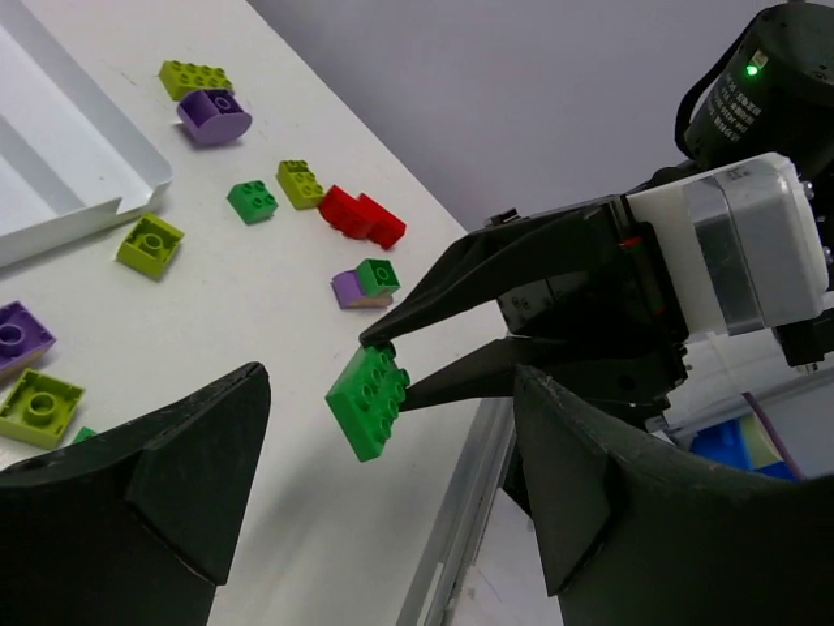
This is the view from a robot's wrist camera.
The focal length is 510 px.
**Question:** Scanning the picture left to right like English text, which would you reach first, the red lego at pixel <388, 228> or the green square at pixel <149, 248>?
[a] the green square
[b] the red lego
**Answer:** [a] the green square

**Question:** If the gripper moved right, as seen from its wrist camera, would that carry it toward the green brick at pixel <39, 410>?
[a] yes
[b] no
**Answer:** [b] no

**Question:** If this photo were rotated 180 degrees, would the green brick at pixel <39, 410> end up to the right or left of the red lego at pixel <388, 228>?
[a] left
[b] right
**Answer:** [b] right

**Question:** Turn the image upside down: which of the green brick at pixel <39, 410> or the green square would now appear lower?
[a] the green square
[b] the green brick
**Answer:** [a] the green square

